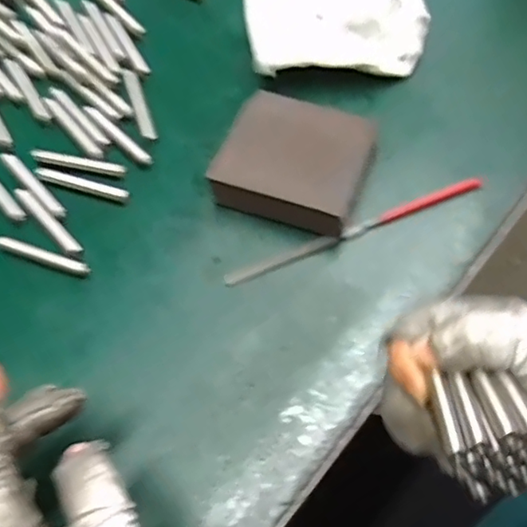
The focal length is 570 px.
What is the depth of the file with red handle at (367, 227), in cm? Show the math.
Edge pixels: (224, 284), (482, 180)
Physical span ≈ 16.1 cm
Apparent span = √((482 - 224)² + (284 - 180)²) = 278 px
Depth = focal length × physical span / apparent span = 570 × 16.1 / 278 = 33.0 cm
